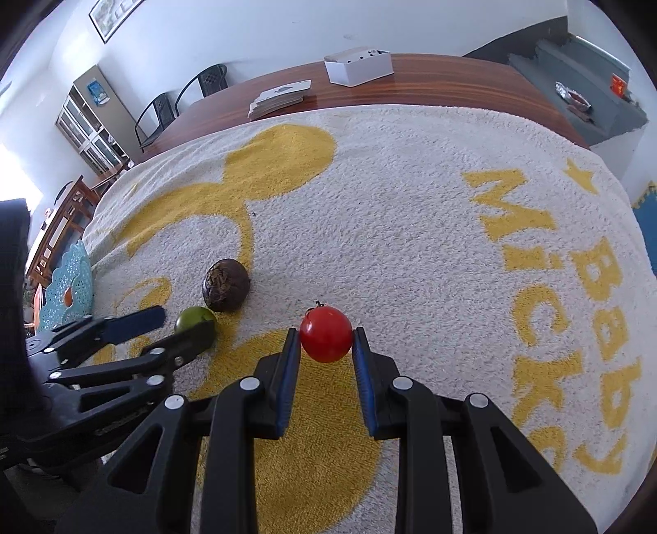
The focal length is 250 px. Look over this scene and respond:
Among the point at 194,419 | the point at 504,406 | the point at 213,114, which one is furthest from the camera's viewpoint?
the point at 213,114

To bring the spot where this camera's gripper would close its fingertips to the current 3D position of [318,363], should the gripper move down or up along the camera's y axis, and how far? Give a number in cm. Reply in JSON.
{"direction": "down", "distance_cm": 1.9}

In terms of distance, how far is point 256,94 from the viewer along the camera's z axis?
0.449m

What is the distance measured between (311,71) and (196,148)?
12.93 inches

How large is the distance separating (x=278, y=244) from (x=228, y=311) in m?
0.066

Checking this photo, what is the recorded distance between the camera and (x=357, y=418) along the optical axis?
12.3 cm

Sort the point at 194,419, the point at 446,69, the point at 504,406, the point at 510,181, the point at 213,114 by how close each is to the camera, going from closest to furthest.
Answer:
1. the point at 194,419
2. the point at 504,406
3. the point at 510,181
4. the point at 446,69
5. the point at 213,114

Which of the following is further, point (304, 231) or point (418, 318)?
point (304, 231)

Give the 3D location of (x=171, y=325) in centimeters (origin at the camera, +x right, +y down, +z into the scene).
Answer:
(-13.5, 4.8, 18.7)

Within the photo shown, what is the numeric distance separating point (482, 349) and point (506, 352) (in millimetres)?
17

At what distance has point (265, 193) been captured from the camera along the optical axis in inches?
9.29

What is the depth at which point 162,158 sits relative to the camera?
397 mm

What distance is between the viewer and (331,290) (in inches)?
6.58

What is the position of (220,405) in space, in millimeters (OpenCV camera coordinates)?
(-31, 40, 63)

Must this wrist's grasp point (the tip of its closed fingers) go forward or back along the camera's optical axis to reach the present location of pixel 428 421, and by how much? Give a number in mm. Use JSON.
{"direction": "back", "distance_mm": 72}

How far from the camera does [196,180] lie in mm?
296

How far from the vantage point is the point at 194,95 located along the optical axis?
69.15 inches

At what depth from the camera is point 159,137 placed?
0.552m

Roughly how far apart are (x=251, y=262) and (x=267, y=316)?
51 mm

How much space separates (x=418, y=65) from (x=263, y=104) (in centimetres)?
32.5

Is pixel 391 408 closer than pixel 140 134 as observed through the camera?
Yes

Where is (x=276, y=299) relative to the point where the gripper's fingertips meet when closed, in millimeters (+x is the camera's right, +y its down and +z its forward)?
(-35, -16, 45)

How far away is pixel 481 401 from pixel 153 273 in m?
0.292

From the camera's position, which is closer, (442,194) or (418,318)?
(418,318)

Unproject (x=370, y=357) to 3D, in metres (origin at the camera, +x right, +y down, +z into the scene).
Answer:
(0.017, 0.033, 0.092)

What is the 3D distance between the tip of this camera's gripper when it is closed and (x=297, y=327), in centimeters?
3.6

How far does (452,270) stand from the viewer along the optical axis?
0.151m
